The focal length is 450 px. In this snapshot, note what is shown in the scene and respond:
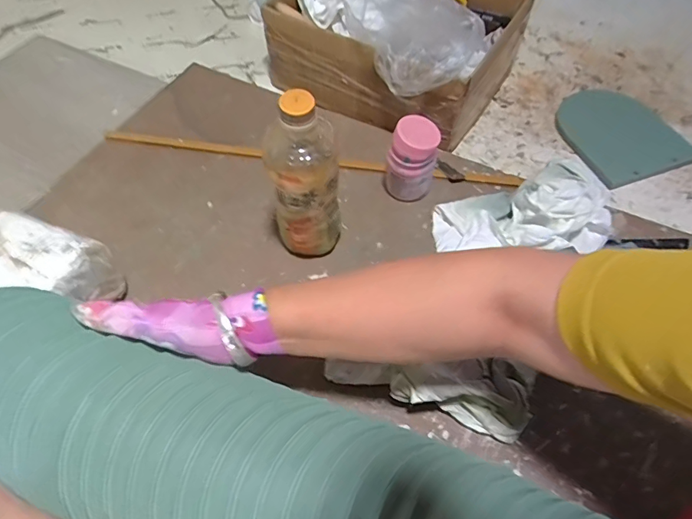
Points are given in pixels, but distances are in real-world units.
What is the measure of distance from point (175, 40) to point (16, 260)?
1.818ft

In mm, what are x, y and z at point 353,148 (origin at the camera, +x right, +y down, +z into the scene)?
(11, -163, 665)

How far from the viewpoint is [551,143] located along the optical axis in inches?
25.73

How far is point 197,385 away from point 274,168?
7.67 inches

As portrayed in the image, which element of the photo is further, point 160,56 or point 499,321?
point 160,56

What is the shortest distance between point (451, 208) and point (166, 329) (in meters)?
0.358

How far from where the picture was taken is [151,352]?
34.8 cm

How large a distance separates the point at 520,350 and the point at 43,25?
3.146 ft

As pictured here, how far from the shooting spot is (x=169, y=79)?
0.746 meters

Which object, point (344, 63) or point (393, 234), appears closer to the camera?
point (393, 234)

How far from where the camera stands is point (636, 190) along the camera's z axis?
59.4 centimetres

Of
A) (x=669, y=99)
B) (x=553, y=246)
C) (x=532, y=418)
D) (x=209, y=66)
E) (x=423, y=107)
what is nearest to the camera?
(x=532, y=418)

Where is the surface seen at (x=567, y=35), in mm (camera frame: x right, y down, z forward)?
(394, -399, 801)

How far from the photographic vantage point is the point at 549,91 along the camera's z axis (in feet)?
2.327

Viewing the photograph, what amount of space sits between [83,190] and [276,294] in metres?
0.399

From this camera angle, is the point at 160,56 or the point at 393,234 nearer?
the point at 393,234

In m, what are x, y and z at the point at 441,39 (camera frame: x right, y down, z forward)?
(0.115, -0.266, 0.545)

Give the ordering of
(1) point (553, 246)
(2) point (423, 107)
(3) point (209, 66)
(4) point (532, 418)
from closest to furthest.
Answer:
(4) point (532, 418) < (1) point (553, 246) < (2) point (423, 107) < (3) point (209, 66)

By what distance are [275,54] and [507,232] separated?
0.430 metres

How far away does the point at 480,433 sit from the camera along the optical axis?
0.420 meters

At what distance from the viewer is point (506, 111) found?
2.285 feet

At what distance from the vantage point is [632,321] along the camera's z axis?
225mm

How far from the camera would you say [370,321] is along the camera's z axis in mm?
315
